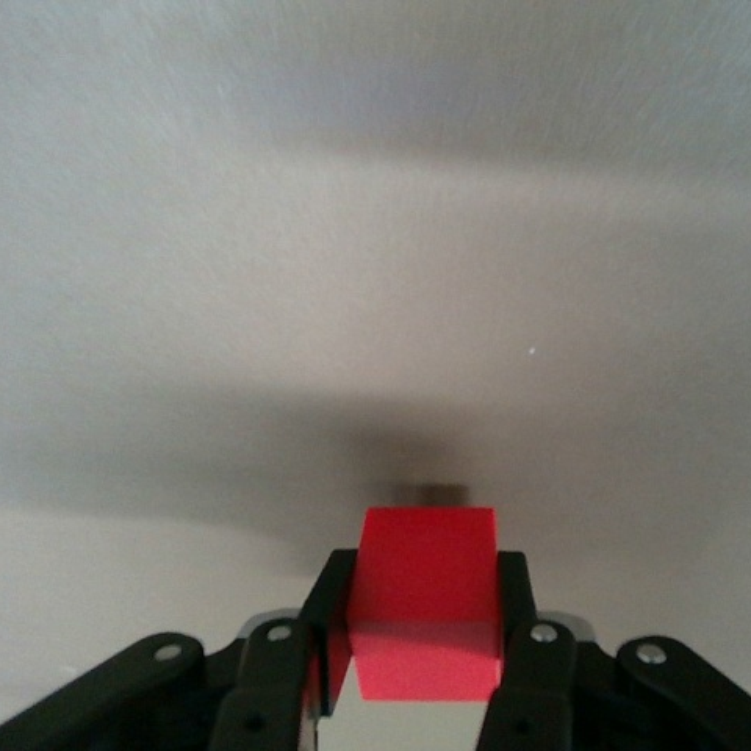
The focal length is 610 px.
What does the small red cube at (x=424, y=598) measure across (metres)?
0.033 m
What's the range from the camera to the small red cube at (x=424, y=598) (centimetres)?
13.1 cm
